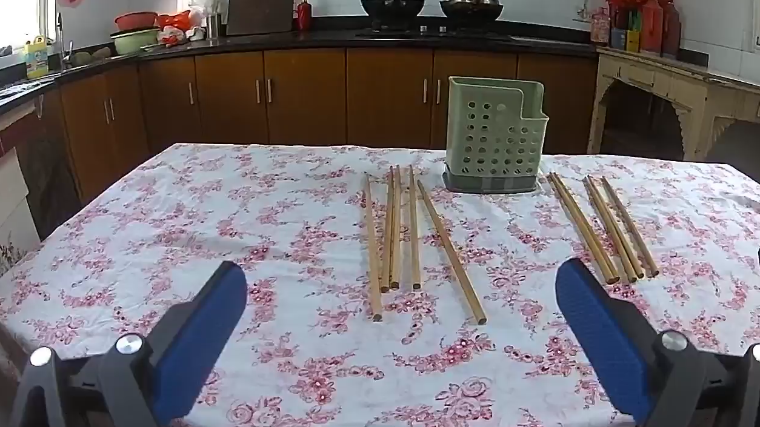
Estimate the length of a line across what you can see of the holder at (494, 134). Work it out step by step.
Physical span ≈ 13.2 cm
Opposite edges: (446, 133), (544, 140)
Span in pixels = √((544 − 446)² + (140 − 133)²) = 98 px
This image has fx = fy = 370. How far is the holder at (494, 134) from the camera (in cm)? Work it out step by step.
Distance = focal length × physical span / span in pixels = 370 × 13.2 / 98 = 49.8 cm
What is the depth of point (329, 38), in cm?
158.0
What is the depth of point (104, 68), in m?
1.285
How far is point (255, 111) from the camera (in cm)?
165.0
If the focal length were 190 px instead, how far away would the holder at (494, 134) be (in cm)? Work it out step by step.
Distance = focal length × physical span / span in pixels = 190 × 13.2 / 98 = 25.6 cm
